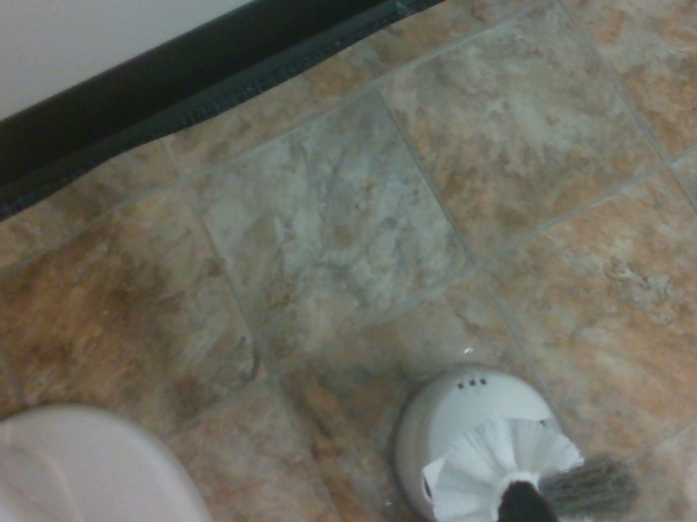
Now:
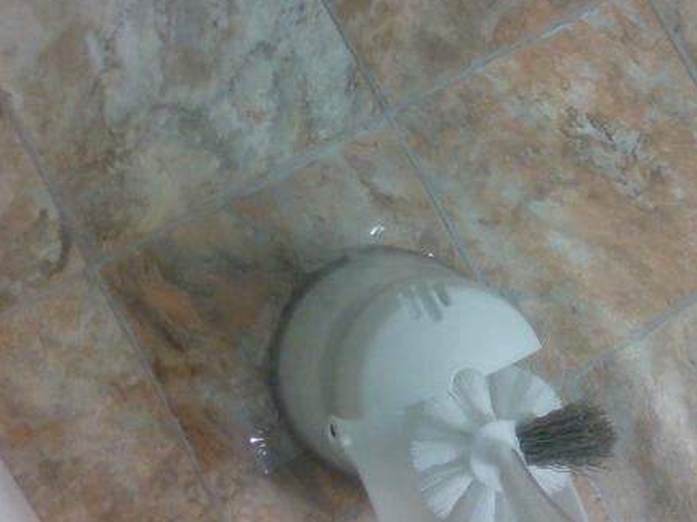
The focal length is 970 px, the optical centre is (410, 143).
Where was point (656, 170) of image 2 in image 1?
[683, 305]
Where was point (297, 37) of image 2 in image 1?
[412, 213]
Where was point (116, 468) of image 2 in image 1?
[287, 517]
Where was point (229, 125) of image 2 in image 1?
[365, 276]
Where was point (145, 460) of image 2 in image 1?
[306, 513]
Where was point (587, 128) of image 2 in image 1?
[627, 273]
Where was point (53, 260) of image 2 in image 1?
[248, 371]
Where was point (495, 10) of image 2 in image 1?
[554, 189]
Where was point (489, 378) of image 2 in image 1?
[513, 434]
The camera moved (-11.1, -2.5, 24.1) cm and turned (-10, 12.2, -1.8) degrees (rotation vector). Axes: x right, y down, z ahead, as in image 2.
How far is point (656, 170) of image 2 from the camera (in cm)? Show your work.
In image 1: (683, 305)
Lens distortion: small
Corrected for the turn = (683, 305) rotated by (10, -12.2, 1.8) degrees = (465, 136)
Disparity in x = 465 - 656 = -191 px
Pixels from centre = 465 - 410 = 55 px
Depth = (focal length · move right - pixels from centre · move ahead) / disparity = (970 · (-11.1) - 55 · 24.1) / (-191) = (-10767 - 1325.5) / (-191) = -12092.5 / (-191) = 63.3 cm
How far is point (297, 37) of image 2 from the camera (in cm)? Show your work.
In image 1: (412, 213)
Lens distortion: small
Corrected for the turn = (412, 213) rotated by (10, -12.2, 1.8) degrees = (202, 39)
Disparity in x = 202 - 297 = -95 px
Pixels from centre = 202 - 410 = -208 px
Depth = (focal length · move right - pixels from centre · move ahead) / disparity = (970 · (-11.1) - (-208) · 24.1) / (-95) = (-10767 - (-5012.8)) / (-95) = -5754.2 / (-95) = 60.6 cm
